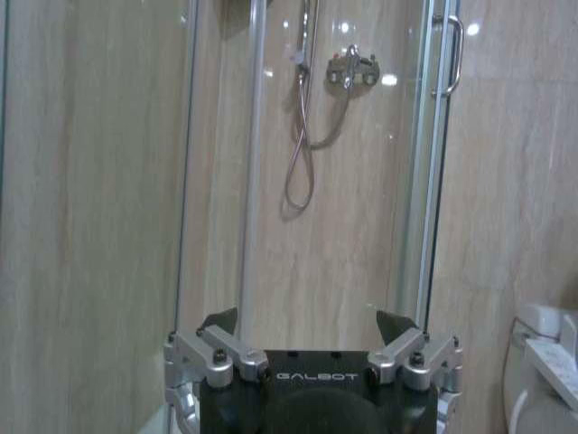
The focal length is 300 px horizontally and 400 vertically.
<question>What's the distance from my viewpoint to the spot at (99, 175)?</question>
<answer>roughly 533 millimetres</answer>
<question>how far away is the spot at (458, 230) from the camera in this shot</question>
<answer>roughly 1161 millimetres</answer>
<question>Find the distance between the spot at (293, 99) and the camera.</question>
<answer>roughly 1276 millimetres</answer>
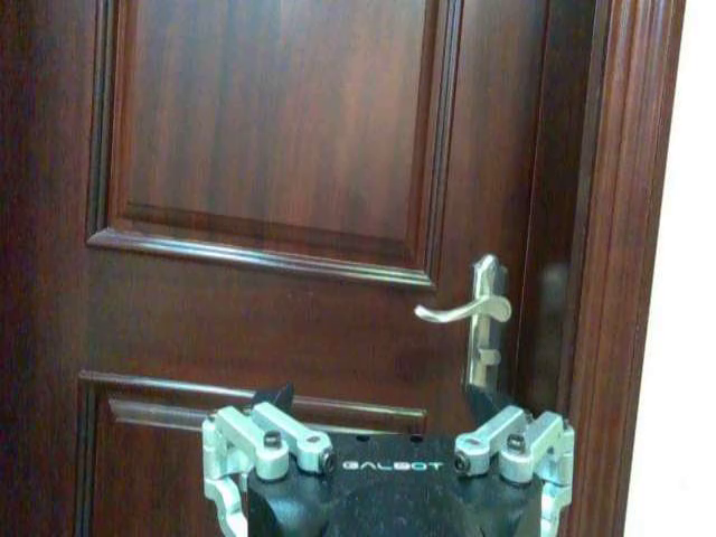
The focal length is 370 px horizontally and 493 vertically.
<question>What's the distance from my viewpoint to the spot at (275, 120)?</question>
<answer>roughly 463 millimetres</answer>
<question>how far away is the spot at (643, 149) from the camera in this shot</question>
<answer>roughly 365 millimetres</answer>
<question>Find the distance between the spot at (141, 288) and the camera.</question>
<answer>roughly 460 millimetres</answer>
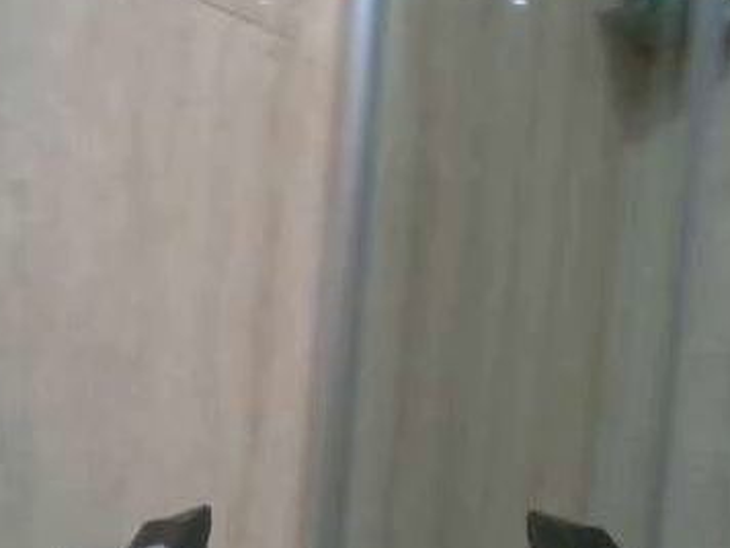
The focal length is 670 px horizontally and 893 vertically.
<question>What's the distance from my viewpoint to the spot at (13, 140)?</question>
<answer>roughly 563 millimetres</answer>
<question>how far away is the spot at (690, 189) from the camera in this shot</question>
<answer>roughly 552 millimetres</answer>
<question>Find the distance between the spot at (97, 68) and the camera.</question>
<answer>roughly 611 millimetres</answer>
